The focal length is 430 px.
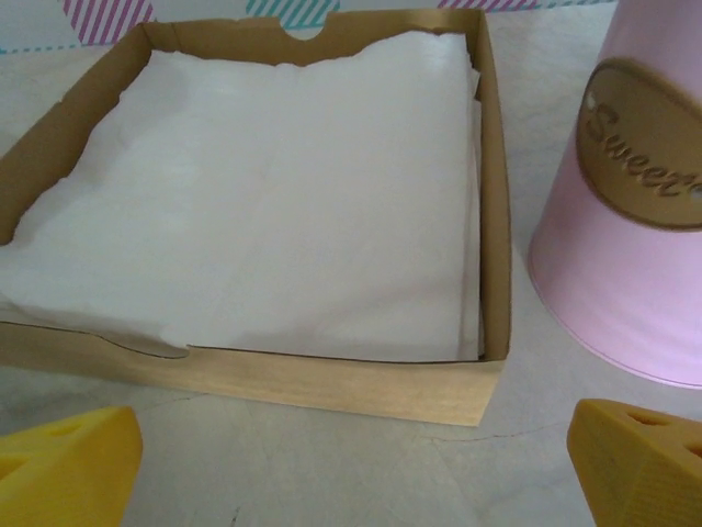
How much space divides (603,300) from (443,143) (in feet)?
0.32

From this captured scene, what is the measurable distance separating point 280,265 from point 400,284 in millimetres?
49

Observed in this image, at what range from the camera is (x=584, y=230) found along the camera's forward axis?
0.15 meters

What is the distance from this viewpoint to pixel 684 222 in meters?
0.11

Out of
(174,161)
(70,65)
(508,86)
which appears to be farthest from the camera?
(70,65)

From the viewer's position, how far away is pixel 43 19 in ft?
1.35

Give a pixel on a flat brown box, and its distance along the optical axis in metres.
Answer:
(329, 378), 0.134 metres

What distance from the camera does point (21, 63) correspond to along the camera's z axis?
39.2cm

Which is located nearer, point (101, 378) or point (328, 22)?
point (101, 378)

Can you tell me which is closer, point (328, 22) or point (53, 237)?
point (53, 237)

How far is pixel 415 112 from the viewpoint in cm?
21.7

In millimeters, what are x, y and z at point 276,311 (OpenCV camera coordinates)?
(-26, 17, 161)

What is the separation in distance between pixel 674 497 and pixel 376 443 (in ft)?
0.34

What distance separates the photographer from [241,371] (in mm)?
142

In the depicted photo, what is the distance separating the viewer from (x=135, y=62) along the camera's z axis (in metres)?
0.26

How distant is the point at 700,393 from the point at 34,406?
10.39 inches

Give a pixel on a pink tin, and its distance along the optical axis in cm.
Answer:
(625, 275), 13.8 cm

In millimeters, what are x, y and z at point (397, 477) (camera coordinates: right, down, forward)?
(18, 74, 151)

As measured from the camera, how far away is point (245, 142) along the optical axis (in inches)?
9.01
